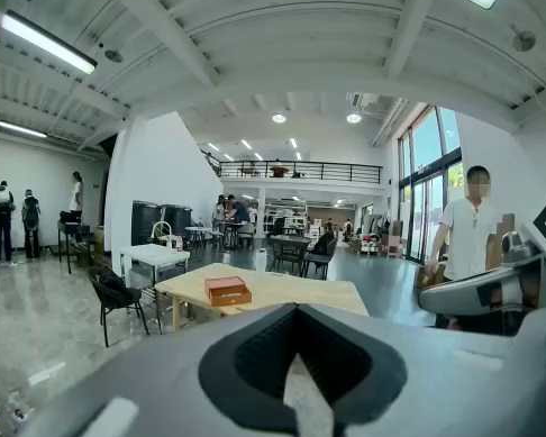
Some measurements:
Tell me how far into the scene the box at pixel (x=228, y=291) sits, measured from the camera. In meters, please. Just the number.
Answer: 1.01
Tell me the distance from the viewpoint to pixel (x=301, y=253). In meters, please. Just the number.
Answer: 2.49
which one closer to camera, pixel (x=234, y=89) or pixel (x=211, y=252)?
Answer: pixel (x=234, y=89)
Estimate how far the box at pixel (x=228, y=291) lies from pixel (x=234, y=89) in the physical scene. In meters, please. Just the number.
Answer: 1.97
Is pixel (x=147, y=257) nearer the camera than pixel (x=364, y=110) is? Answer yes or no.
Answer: yes
